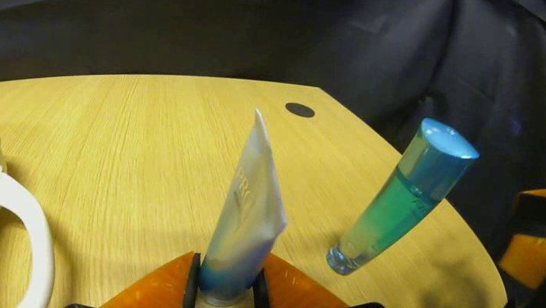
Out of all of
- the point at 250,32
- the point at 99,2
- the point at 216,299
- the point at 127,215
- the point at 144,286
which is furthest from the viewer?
the point at 250,32

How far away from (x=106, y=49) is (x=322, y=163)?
40.0cm

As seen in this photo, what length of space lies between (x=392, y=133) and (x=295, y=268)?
2.276 feet

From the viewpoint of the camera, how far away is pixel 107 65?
0.332m

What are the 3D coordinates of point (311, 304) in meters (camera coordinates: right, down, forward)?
(0.019, 0.069, 0.083)

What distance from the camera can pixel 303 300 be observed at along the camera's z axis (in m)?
0.086

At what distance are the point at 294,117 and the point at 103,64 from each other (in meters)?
0.346

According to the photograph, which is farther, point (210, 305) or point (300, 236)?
point (300, 236)

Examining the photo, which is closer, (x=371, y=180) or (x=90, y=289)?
(x=90, y=289)

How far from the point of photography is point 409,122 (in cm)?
64.9

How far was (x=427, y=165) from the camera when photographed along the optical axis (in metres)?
0.105

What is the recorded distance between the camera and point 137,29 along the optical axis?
0.313 m

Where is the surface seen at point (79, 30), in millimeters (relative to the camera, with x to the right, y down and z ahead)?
(-307, -236, 262)

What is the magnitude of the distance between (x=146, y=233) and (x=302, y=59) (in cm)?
46.8

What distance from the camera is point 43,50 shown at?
0.246 meters

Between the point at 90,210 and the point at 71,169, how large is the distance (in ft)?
0.190

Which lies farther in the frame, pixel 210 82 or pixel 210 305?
pixel 210 82

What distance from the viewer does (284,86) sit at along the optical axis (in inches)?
19.22

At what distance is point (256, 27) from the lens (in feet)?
1.303

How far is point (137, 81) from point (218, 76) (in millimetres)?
157

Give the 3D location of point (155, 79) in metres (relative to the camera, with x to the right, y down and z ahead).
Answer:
(-0.197, -0.146, 0.369)

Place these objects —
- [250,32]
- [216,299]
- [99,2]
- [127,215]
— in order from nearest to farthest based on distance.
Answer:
[216,299]
[127,215]
[99,2]
[250,32]

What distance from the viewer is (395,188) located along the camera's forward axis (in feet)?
0.413
